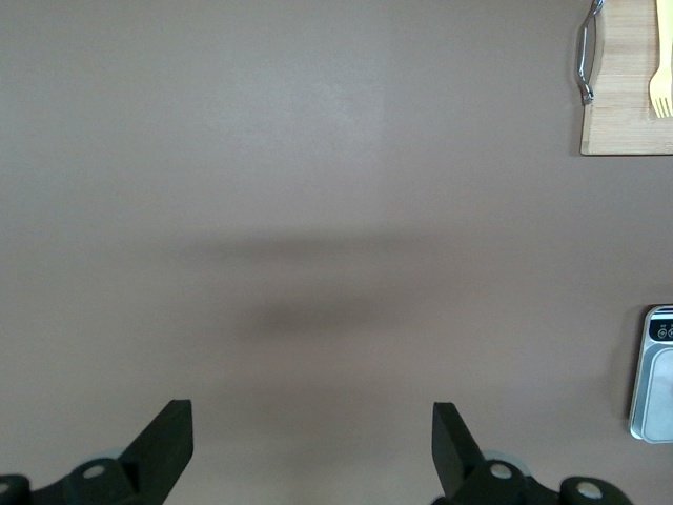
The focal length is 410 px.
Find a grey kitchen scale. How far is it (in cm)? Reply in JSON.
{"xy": [650, 423], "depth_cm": 56.3}
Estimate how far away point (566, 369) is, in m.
0.574
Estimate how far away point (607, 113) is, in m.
0.496
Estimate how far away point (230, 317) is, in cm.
52.5
